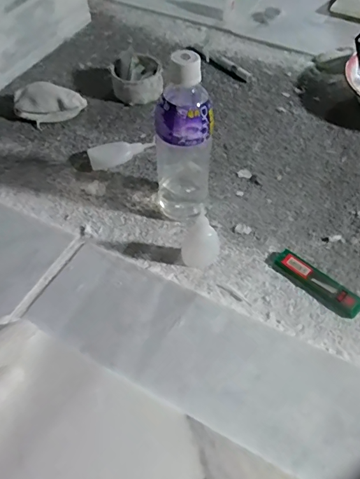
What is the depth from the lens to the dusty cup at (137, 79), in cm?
69.0
